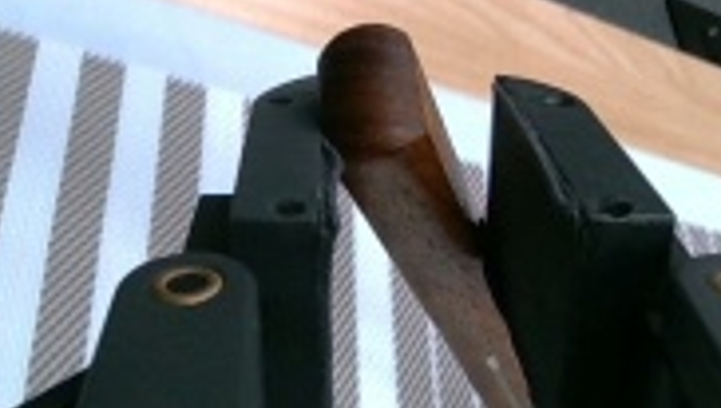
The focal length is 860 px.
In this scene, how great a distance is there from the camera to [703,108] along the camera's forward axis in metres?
0.391

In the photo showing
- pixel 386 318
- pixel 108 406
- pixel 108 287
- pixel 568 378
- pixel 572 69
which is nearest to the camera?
pixel 108 406

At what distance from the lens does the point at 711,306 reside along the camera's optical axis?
6.8 centimetres

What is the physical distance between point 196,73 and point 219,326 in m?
0.172

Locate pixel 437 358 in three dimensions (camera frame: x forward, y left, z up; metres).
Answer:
(0.232, -0.020, -0.040)

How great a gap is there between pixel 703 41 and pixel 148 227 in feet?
5.516

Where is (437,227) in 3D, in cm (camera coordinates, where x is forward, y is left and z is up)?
(10.0, -0.9, -0.3)

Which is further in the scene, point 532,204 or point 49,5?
point 49,5

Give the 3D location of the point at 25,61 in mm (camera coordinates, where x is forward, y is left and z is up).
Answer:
(205, 82, 35)

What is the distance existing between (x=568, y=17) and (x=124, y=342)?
334 millimetres

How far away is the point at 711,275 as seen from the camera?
7.3 cm

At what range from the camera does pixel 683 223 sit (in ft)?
1.022

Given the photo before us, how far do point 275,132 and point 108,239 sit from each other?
11.8cm

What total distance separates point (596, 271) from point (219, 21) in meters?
0.184

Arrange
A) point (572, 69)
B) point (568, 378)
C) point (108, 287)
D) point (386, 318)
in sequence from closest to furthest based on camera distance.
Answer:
point (568, 378), point (108, 287), point (386, 318), point (572, 69)

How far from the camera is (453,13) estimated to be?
328 millimetres

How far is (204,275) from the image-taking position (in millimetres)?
72

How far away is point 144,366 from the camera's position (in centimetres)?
6.2

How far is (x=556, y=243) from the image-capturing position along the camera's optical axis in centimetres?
8.2

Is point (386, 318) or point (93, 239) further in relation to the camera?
point (386, 318)

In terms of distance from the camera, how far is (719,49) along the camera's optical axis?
1698mm

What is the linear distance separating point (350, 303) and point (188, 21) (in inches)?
3.51
